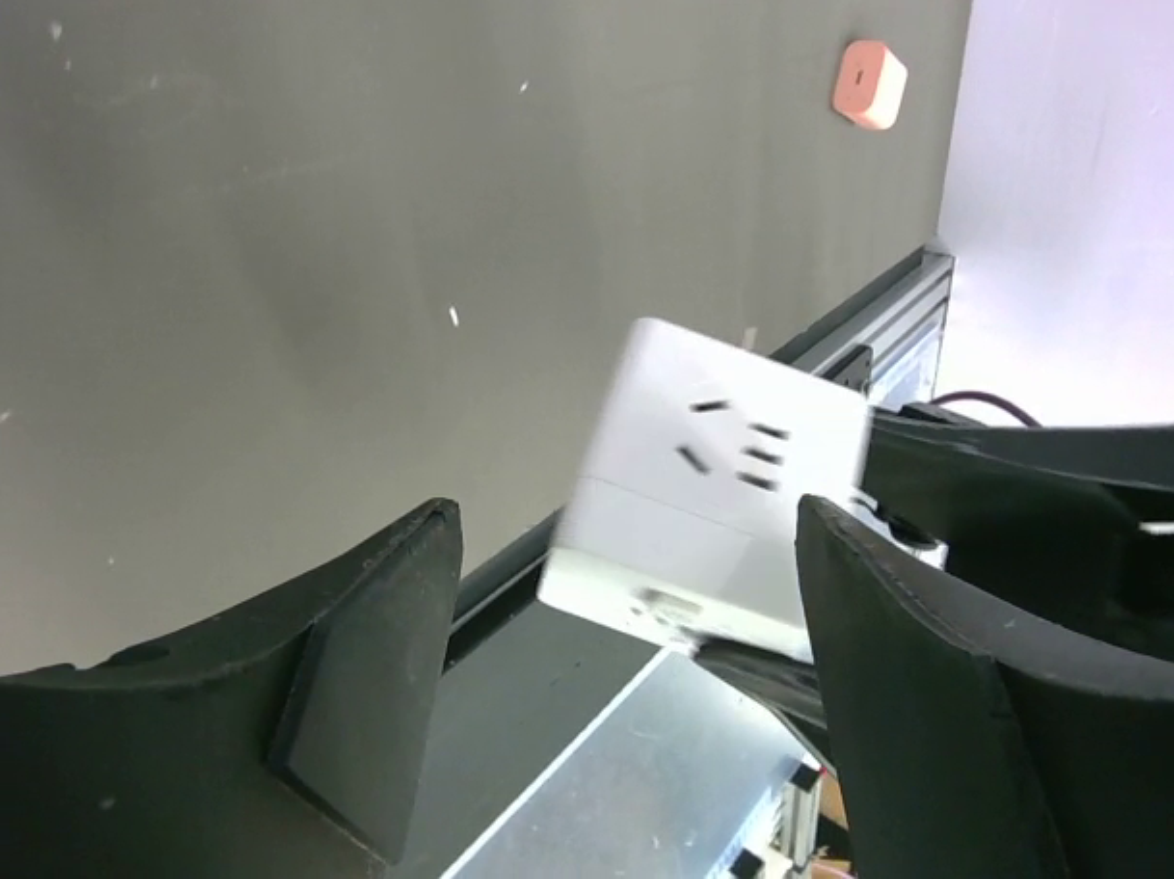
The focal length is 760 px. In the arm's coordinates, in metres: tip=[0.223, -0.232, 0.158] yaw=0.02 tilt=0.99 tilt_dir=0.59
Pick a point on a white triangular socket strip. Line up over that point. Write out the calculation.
White triangular socket strip: at (673, 546)
Where the gripper would land: (603, 505)
Gap right in the image: about 0.007 m
Gap up in the image: about -0.009 m
Image right, in the arm's axes = (cos(yaw), sin(yaw)) = (cos(0.02), sin(0.02)) = (1.000, 0.020)
Image up, in the arm's axes = (-sin(yaw), cos(yaw)) = (-0.020, 1.000)
Move = gap right * image right + gap up * image up = 0.007 * (1.000, 0.020) + (-0.009) * (-0.020, 1.000) = (0.007, -0.009) m
Goal = tip + move = (0.223, -0.232) + (0.007, -0.009) = (0.230, -0.241) m
Distance to move = sqrt(0.007^2 + (-0.009)^2) = 0.011 m
Lined up before the move (within 0.02 m)? 0.011 < 0.02, so yes
